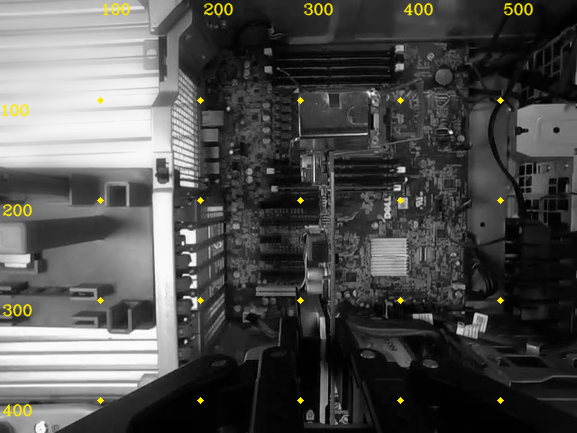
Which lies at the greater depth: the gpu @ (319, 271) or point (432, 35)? point (432, 35)
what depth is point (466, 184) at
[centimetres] 40.9
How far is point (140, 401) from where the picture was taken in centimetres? 8.1
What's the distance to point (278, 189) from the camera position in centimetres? 40.4
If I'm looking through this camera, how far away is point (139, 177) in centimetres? 45.1
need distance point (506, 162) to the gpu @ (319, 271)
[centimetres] 37.2
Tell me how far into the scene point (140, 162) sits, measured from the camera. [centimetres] 45.3
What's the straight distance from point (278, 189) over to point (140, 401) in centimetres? 33.2
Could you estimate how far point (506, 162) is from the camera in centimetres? 41.4
